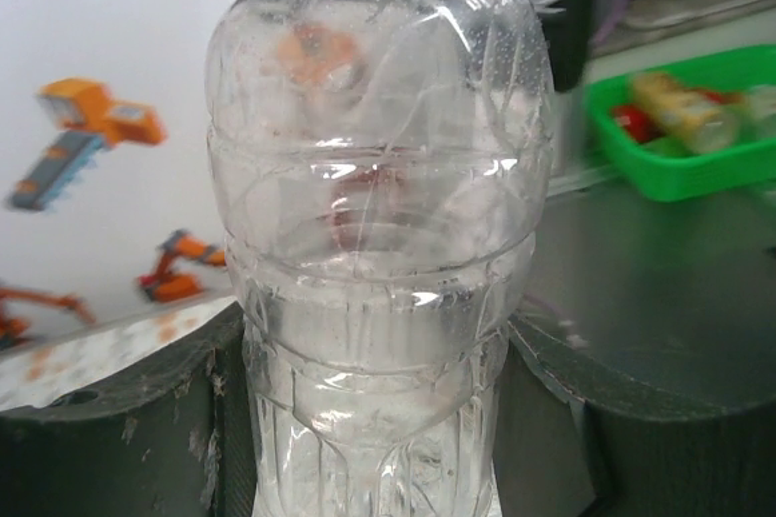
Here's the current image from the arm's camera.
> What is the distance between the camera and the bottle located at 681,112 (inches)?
Estimated at 29.3 inches.
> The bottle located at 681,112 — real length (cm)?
18.8 centimetres end to end.
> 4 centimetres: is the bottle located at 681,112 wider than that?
Yes.
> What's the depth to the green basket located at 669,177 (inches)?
Estimated at 28.8 inches.
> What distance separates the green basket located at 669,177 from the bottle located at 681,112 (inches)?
Roughly 3.8 inches.
